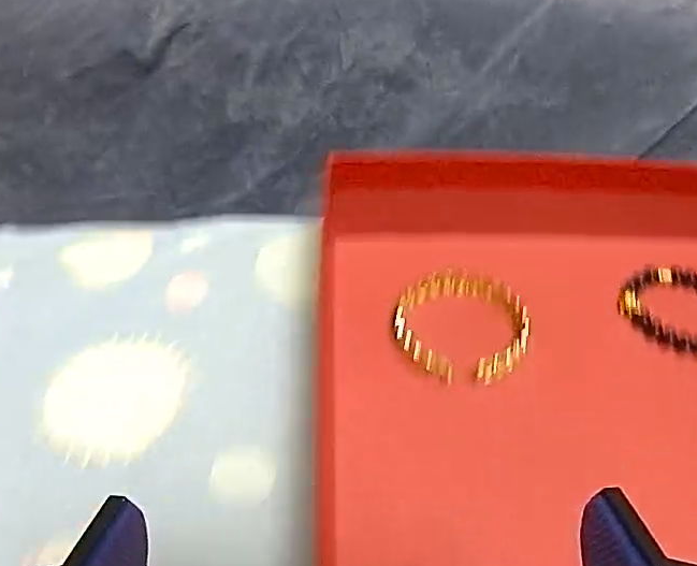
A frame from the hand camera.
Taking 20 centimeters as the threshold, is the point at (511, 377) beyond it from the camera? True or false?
true

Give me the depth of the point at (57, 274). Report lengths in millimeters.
309

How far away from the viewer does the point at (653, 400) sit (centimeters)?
26.1

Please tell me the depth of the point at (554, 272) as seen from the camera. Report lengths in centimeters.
31.3

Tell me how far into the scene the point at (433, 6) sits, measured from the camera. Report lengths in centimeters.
65.3

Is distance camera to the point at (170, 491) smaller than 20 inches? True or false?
true

